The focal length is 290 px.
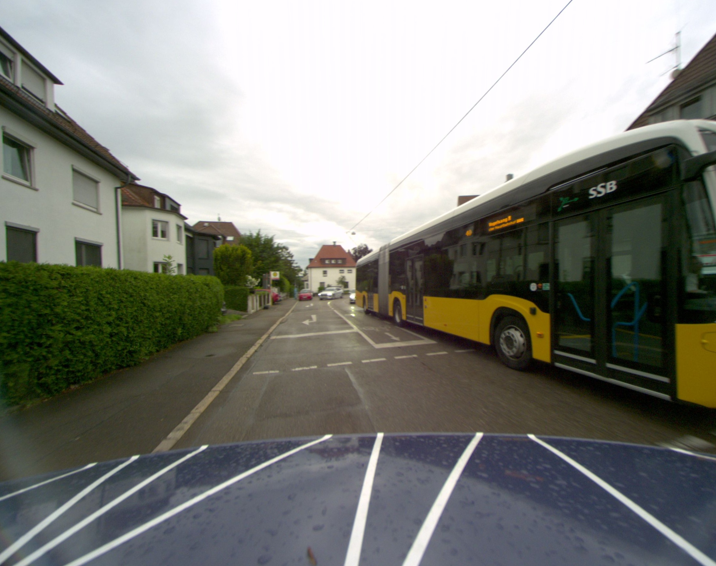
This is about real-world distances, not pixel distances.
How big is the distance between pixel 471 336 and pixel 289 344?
5735 millimetres

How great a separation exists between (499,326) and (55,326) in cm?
678

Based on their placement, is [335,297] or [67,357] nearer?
[67,357]

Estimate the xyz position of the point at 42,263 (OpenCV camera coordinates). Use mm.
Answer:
(-10694, -647, 10971)

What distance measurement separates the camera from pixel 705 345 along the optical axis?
248 centimetres

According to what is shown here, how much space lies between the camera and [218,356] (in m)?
7.57

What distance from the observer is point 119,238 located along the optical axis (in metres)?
15.6

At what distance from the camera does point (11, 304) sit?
3996 mm

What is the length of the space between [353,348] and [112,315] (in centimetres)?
502

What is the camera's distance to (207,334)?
11.2 meters

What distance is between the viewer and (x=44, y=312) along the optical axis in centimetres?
441

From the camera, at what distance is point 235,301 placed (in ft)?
65.8

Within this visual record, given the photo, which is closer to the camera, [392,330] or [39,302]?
[39,302]

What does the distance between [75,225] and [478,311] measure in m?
15.5

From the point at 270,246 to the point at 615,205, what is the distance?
40.3m

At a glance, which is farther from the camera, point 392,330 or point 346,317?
point 346,317

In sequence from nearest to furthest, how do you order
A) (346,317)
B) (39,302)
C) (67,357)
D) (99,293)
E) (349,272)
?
(39,302), (67,357), (99,293), (346,317), (349,272)

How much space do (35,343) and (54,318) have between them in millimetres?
385

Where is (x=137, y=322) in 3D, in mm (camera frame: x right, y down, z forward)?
(-4439, 801, 6360)

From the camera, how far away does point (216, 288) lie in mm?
11677

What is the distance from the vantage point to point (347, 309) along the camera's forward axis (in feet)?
69.5

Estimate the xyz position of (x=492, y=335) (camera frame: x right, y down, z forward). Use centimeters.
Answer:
(250, 96, 519)

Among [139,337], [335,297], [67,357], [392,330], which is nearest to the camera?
[67,357]
